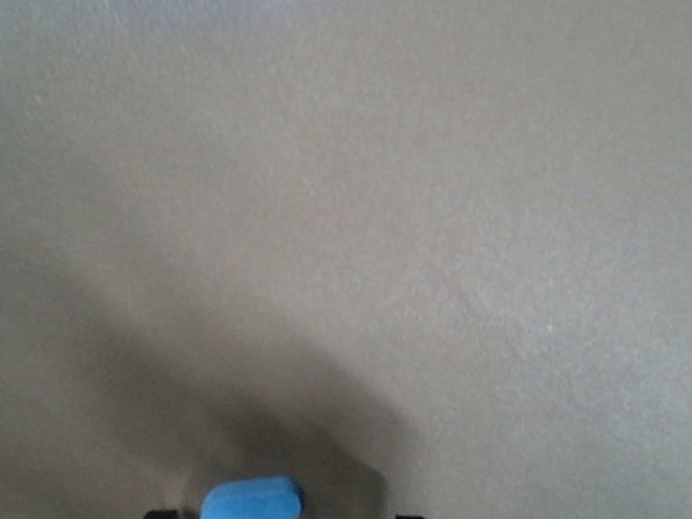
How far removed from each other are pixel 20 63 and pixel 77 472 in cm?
8.9

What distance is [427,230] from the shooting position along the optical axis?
151 millimetres

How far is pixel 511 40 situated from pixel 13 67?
103mm

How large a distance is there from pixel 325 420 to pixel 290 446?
0.034ft

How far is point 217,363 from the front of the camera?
5.90 inches

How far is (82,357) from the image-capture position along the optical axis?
0.147 metres

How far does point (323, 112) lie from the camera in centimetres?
14.5

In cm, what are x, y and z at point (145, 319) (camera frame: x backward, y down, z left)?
(-14.7, 1.3, 4.4)

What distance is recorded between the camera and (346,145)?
146 mm

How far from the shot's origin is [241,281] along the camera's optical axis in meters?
0.148

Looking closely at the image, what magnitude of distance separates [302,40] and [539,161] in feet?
0.187

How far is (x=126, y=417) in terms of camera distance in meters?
0.149

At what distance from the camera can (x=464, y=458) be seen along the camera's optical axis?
15.9cm

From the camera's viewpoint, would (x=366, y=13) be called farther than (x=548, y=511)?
No

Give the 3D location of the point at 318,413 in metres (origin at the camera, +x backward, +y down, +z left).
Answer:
(-0.154, 0.036, 0.006)

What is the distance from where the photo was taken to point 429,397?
15.6 centimetres

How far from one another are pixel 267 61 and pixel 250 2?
1.2cm

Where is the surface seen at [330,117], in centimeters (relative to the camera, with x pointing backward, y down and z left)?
(-14.5, -3.0, 0.3)

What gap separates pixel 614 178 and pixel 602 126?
0.039 feet
